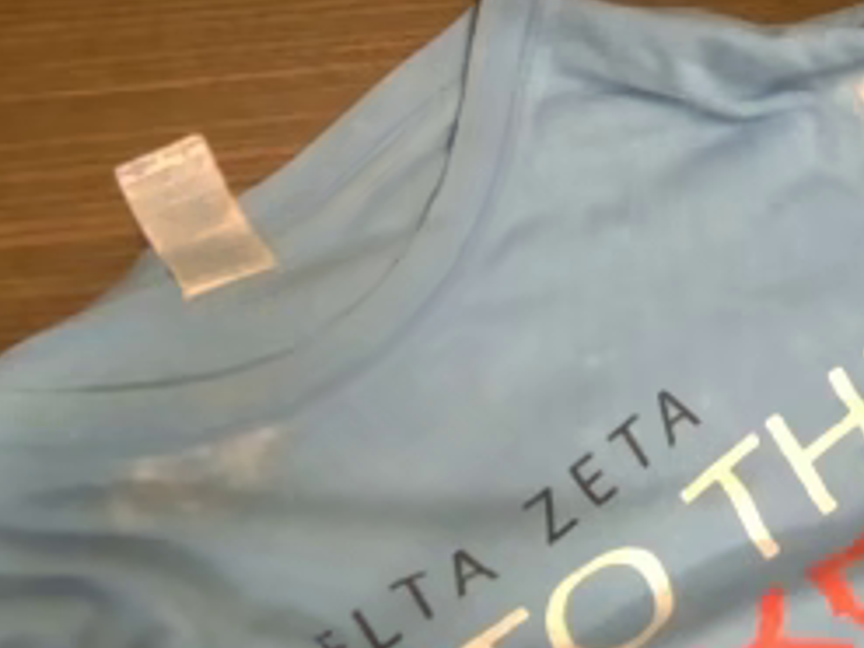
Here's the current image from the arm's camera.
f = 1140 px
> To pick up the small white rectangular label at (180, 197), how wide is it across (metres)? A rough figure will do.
0.03 metres
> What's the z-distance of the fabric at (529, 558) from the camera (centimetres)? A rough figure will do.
32 centimetres
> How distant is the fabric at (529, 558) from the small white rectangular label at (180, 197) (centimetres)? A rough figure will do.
14 centimetres
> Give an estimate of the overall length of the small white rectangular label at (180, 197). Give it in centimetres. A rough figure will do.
4 centimetres
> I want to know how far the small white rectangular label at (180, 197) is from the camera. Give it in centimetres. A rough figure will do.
32 centimetres
